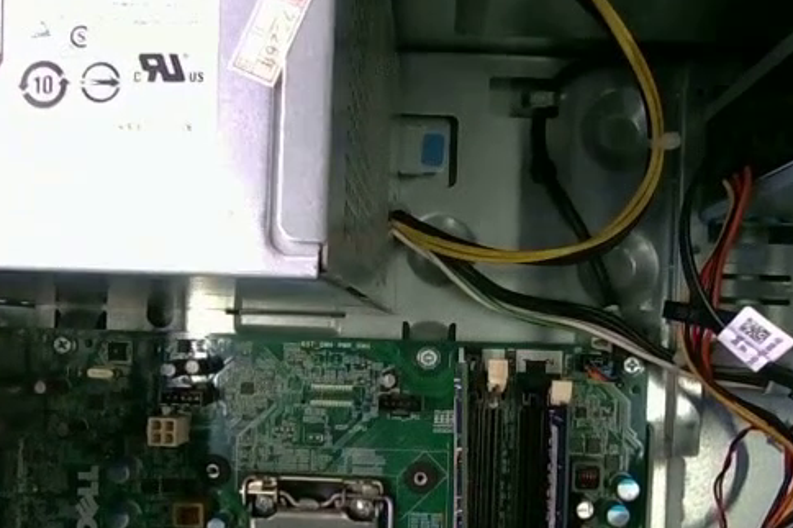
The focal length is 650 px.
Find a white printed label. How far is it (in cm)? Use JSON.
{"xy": [757, 341], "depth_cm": 15.2}
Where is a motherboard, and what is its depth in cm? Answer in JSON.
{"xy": [207, 509], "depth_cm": 23.0}
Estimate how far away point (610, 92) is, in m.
0.239
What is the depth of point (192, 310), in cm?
24.0
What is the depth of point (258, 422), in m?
0.234
